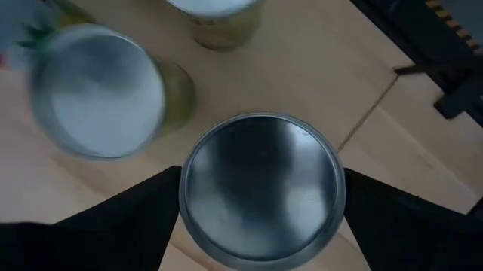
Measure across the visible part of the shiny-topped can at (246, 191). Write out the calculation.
True span ≈ 6.3 cm
Opposite edges: (179, 191), (345, 191)
Span in the image = 345 − 179 = 166 px
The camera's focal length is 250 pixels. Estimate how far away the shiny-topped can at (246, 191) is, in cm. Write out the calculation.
Distance = focal length × true span / span in the image = 250 × 6.3 / 166 = 9.5 cm
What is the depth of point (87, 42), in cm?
12.2
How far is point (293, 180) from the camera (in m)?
0.092
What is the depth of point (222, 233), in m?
0.093
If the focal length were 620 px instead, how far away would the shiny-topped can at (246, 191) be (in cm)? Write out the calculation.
Distance = focal length × true span / span in the image = 620 × 6.3 / 166 = 23.5 cm
